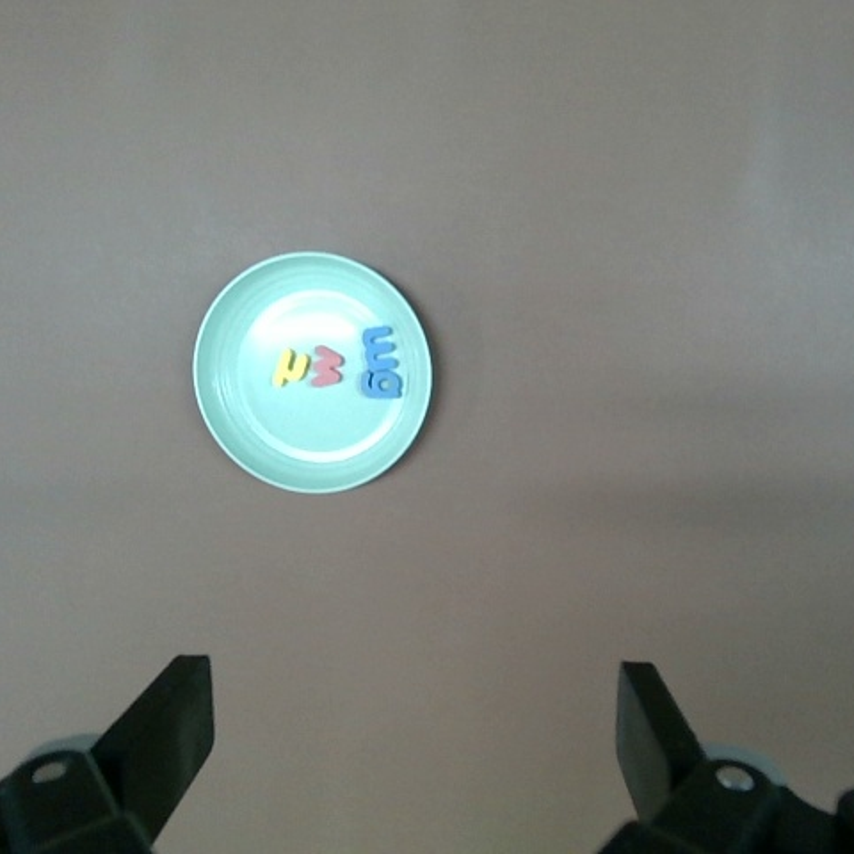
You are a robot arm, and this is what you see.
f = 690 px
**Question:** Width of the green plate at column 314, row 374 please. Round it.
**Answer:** 20 centimeters

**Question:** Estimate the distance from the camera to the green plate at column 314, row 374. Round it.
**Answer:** 59 centimeters

